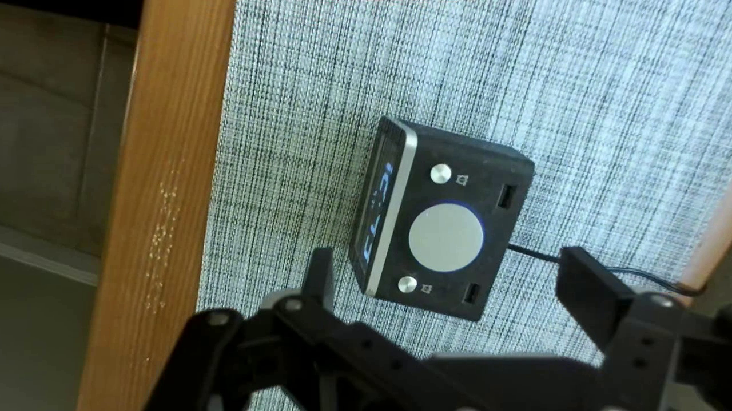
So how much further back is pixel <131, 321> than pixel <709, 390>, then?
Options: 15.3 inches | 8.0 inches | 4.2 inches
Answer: 8.0 inches
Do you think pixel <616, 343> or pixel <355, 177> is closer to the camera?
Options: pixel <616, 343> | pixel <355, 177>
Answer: pixel <616, 343>
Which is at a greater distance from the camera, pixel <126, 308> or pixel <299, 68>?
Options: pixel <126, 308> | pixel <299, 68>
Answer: pixel <126, 308>
